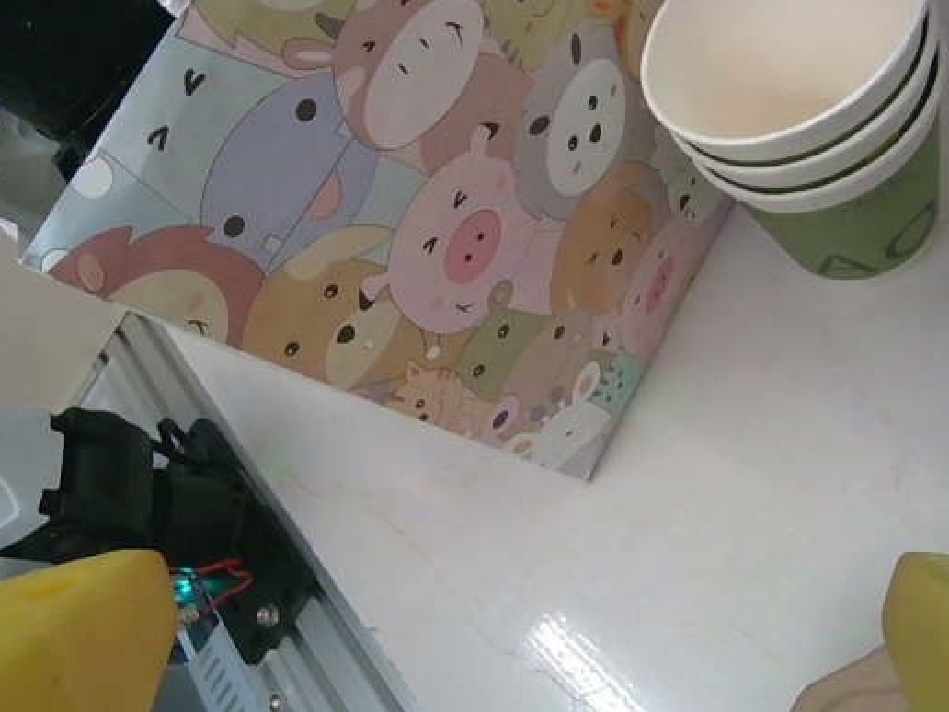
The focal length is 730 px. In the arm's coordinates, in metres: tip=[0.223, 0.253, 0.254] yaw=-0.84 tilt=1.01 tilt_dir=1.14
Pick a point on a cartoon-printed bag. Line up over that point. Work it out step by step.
Cartoon-printed bag: pixel (385, 173)
Going straight down, the gripper lands at: (861, 636)
Gap right in the image ≈ -0.075 m
Gap up in the image ≈ 0.121 m
Image right, in the arm's axes = (cos(yaw), sin(yaw)) = (cos(-0.84), sin(-0.84)) = (0.667, -0.745)
Image up, in the arm's axes = (-sin(yaw), cos(yaw)) = (0.745, 0.667)
Move = gap right · image right + gap up · image up = -0.075 · (0.667, -0.745) + 0.121 · (0.745, 0.667) = (0.040, 0.137) m
Target = tip + move = (0.223, 0.253) + (0.040, 0.137) = (0.263, 0.390) m
Distance to move = √(0.040² + 0.137²) = 0.143 m
Lined up before moving (within 0.02 m)? 0.143 ≥ 0.02, so no
